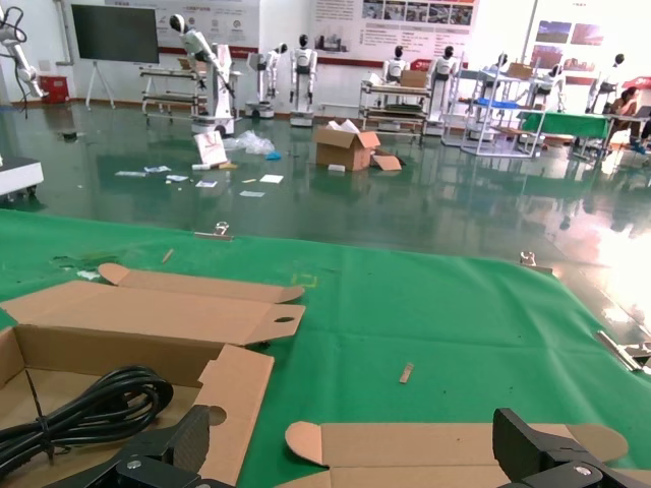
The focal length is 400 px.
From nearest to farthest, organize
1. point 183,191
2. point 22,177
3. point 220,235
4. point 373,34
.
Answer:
point 220,235 < point 22,177 < point 183,191 < point 373,34

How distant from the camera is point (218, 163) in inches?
150.38

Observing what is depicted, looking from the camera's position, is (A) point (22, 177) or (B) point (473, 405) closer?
(B) point (473, 405)

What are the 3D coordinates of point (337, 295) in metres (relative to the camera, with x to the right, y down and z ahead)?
(0.014, 0.072, 0.593)

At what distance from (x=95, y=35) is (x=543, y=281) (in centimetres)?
647.7

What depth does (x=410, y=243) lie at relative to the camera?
2.624m

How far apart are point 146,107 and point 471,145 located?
456.0 cm

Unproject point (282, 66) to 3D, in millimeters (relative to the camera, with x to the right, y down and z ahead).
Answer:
(-641, -2545, 5604)

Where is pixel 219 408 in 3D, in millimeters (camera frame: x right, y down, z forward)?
(-87, 129, 317)

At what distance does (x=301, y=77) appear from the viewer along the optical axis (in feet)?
18.064

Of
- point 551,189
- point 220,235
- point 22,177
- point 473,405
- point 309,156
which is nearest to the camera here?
point 473,405

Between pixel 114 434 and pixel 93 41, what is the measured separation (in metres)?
6.515

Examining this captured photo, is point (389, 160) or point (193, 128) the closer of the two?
point (389, 160)

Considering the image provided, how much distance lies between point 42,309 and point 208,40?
5925mm

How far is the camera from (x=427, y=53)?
5373 millimetres

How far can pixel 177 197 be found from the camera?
10.076 ft

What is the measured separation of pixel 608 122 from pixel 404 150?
232.7 cm

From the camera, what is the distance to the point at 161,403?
360 millimetres

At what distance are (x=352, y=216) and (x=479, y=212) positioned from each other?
1061 mm

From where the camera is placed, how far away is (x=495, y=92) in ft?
15.690

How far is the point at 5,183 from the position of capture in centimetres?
247.0

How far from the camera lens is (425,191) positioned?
362.5 cm
